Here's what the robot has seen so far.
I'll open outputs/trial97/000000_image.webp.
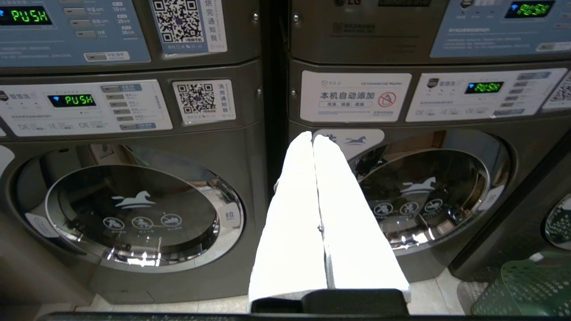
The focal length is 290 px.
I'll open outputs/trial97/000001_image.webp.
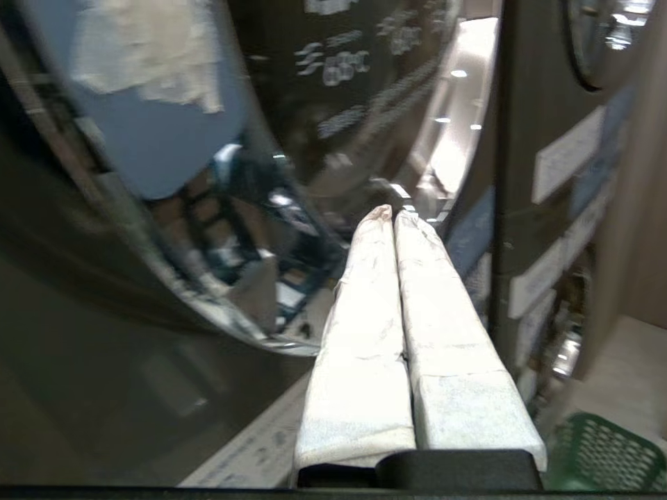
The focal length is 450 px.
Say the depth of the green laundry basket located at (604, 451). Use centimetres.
Looks like 138.1 centimetres.
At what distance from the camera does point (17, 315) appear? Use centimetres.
The camera is 23.9 centimetres from point (17, 315).
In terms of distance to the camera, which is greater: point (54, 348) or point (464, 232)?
Looks like point (464, 232).
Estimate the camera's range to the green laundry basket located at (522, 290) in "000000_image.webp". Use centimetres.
112.4 centimetres.
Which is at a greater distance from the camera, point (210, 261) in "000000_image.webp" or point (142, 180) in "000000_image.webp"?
Looks like point (210, 261) in "000000_image.webp".
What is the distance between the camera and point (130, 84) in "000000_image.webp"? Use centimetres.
Looks like 47.7 centimetres.
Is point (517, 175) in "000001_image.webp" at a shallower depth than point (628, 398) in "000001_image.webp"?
Yep.
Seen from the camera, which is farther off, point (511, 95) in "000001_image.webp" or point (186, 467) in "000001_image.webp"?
Point (511, 95) in "000001_image.webp" is more distant.
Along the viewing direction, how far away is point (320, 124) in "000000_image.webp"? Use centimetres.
I'd say 58.4 centimetres.
